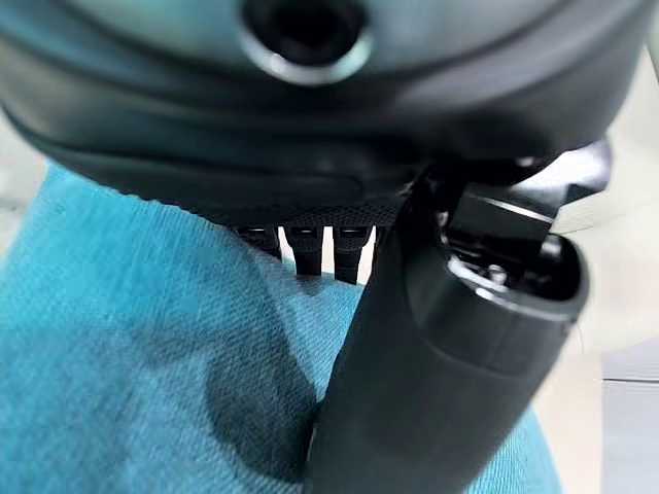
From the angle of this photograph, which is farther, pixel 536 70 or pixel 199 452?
pixel 199 452

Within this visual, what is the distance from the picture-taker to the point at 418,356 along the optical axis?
6.5cm

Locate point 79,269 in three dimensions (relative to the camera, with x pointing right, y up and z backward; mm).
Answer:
(-86, -3, -102)

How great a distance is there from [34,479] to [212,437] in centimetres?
4.1

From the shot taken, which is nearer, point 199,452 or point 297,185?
point 297,185

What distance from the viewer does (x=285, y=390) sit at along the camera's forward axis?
0.11 meters

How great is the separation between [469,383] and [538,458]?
0.12 metres

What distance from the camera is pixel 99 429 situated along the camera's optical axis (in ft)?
0.27

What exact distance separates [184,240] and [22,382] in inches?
2.34

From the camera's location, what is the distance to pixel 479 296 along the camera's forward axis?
2.17 inches

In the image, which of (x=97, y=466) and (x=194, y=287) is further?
(x=194, y=287)

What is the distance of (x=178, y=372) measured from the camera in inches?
3.75

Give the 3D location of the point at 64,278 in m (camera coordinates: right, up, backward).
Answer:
(-0.089, -0.006, -0.099)

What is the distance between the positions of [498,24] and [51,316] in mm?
129

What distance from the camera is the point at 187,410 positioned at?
92 millimetres

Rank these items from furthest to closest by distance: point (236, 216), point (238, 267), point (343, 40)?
1. point (238, 267)
2. point (236, 216)
3. point (343, 40)

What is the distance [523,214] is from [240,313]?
0.10 meters

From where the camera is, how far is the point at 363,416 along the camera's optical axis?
7.8 centimetres

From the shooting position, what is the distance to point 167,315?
0.10 meters

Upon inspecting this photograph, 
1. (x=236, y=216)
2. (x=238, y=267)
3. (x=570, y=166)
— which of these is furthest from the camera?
(x=238, y=267)

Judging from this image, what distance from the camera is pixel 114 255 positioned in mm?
107

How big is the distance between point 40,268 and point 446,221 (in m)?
0.12

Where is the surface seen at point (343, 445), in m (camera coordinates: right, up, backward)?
(0.000, -0.050, -0.085)
